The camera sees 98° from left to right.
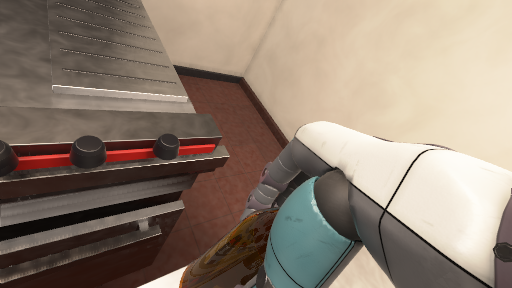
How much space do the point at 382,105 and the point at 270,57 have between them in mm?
1357

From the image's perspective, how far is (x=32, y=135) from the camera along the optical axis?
32.7 cm

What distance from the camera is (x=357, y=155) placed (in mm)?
91

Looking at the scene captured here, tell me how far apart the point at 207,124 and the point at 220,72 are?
93.01 inches

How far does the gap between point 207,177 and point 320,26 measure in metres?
1.684

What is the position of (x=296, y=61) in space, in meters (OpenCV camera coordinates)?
(0.414, -0.843, 2.270)

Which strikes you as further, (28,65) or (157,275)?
(157,275)

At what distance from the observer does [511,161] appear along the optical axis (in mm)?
1220

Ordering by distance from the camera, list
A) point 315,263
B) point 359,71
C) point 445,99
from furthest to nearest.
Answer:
point 359,71 > point 445,99 > point 315,263

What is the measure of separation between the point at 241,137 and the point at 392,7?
157.4cm

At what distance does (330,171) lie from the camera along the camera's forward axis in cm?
10.3

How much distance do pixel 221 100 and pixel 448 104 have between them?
1.937 m

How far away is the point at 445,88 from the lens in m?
1.411

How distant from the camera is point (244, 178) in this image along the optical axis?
185.1 cm

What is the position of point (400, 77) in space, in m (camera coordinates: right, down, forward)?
(1.035, -0.476, 1.592)

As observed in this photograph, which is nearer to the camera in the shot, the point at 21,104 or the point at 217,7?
the point at 21,104

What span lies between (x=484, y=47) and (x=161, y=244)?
6.453 ft

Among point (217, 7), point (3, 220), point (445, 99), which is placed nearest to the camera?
point (3, 220)

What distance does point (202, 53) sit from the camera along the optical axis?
7.900 feet

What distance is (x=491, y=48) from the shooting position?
1.253 m

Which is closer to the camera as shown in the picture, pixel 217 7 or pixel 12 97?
pixel 12 97

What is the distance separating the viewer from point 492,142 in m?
1.270

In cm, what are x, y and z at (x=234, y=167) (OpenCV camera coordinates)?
(-18.2, 19.9, 188.0)
